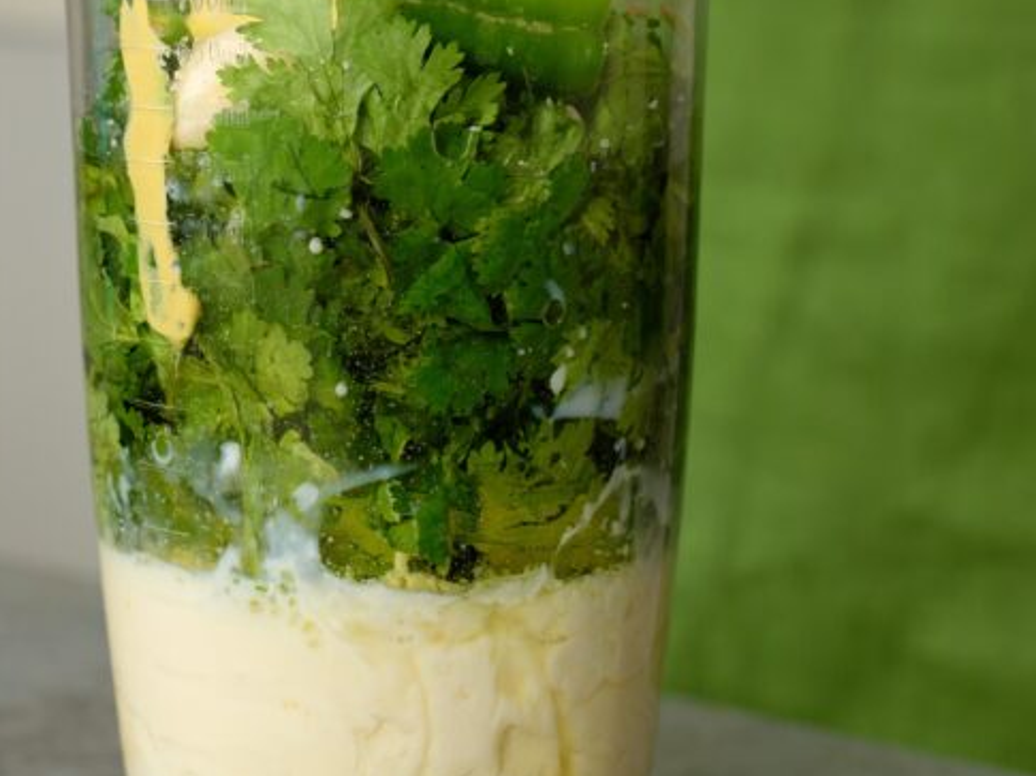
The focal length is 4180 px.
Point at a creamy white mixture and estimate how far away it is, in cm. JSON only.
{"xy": [383, 745], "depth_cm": 55.8}
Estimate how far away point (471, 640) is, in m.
0.556
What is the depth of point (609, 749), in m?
0.578
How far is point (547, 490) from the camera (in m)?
0.555
